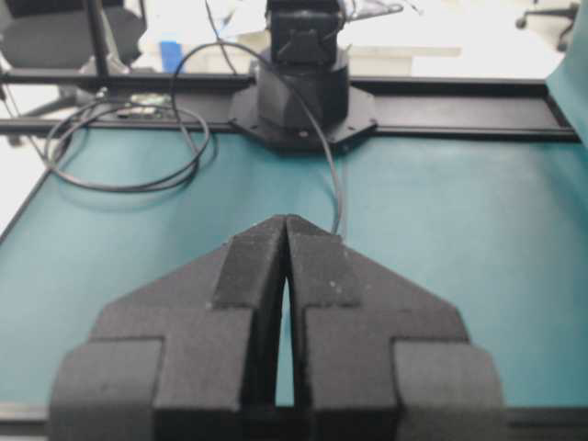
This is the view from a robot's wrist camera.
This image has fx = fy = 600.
<question>Need the farther of pixel column 525, row 58 and pixel column 412, row 50 from the camera. Return JSON.</question>
<answer>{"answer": "pixel column 525, row 58"}</answer>
<question>How far does the camera sit from pixel column 406, row 109 in centimeters? Roughly is fine. Return JSON.</question>
<answer>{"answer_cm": 67}</answer>
<question>What distance separates pixel column 447, row 218 from the camera in centimeters? Roughly is fine. Return JSON.</question>
<answer>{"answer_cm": 51}</answer>
<question>Give the depth of pixel column 538, row 155 relative to the camera. Answer in centimeters. Roughly is fine. Return JSON.</question>
<answer>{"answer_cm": 61}</answer>
<question>Not the pixel distance, the real one: how far is pixel column 538, row 155 from pixel column 406, row 109 in centimeters? Roughly is fine. Return JSON.</question>
<answer>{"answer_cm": 15}</answer>
